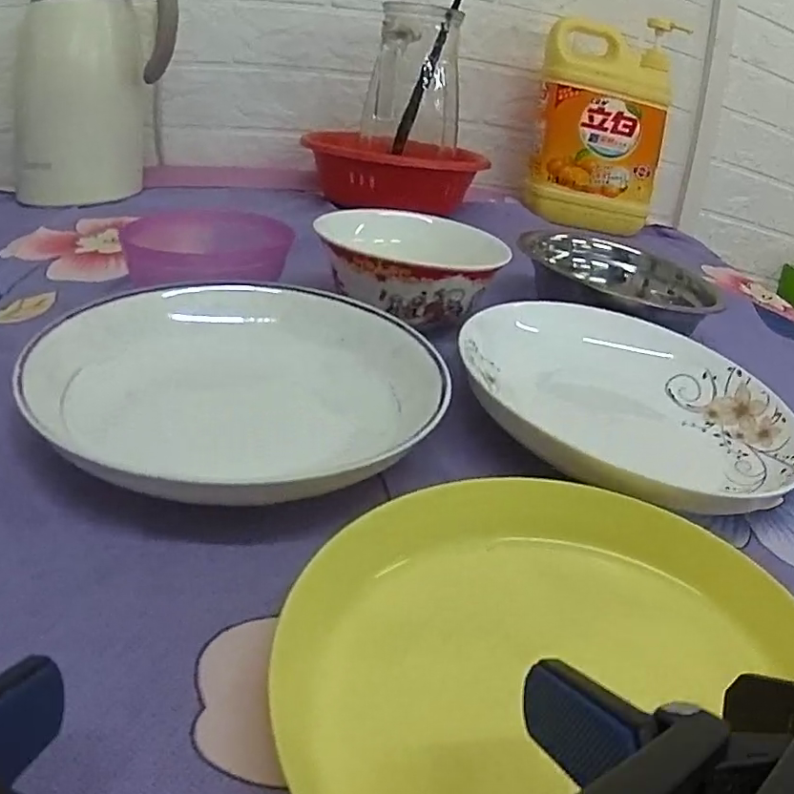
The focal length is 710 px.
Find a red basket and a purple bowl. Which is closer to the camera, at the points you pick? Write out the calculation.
Red basket: at (430, 177), depth ≈ 57.4 cm
Purple bowl: at (223, 260), depth ≈ 35.0 cm
Depths: 35.0 < 57.4
Closer: purple bowl
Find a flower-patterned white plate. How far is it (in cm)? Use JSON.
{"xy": [637, 410], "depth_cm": 33.0}
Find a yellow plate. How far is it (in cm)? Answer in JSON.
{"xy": [409, 638], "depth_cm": 20.1}
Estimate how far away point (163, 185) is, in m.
0.67
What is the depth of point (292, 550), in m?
0.23
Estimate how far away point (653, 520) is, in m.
0.23
